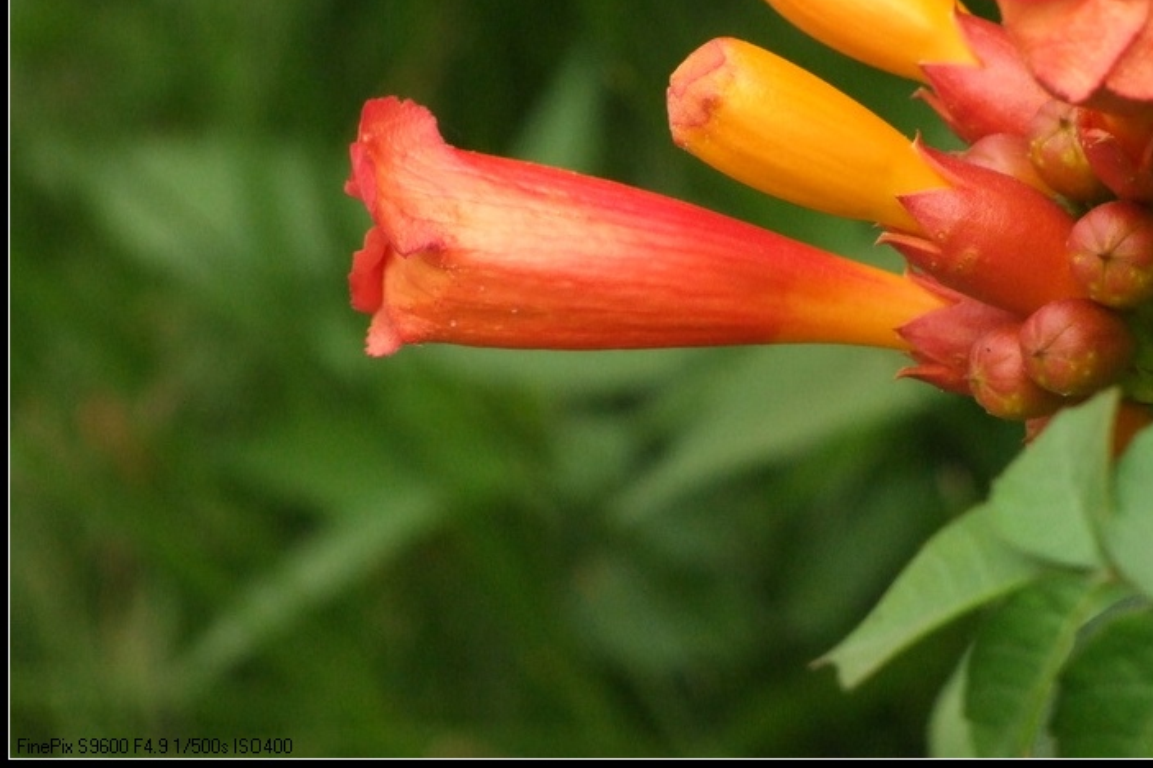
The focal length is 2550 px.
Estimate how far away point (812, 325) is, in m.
0.261
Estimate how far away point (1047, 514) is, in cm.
20.3
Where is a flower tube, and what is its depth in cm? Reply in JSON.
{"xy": [583, 261], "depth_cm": 24.7}
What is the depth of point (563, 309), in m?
0.247
